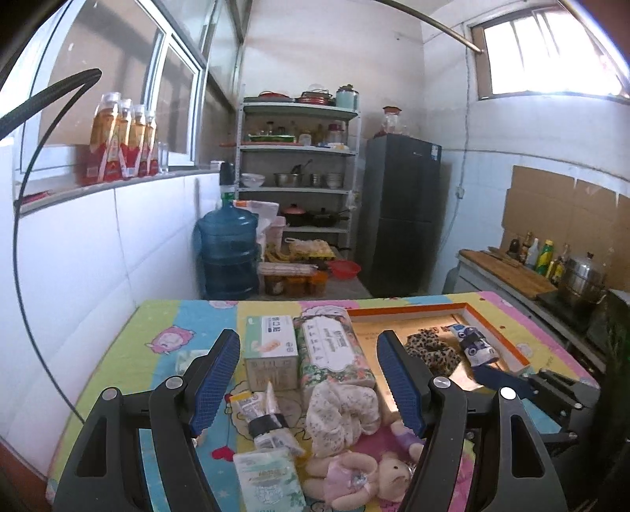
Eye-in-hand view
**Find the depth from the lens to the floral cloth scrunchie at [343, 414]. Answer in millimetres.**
218 millimetres

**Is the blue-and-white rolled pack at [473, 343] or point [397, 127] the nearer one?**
The blue-and-white rolled pack at [473, 343]

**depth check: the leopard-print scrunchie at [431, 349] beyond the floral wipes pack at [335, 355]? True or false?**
True

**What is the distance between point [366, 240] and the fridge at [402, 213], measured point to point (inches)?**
16.5 inches

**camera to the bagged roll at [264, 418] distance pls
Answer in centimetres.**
22.3 centimetres

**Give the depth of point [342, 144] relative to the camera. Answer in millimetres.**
1928 millimetres

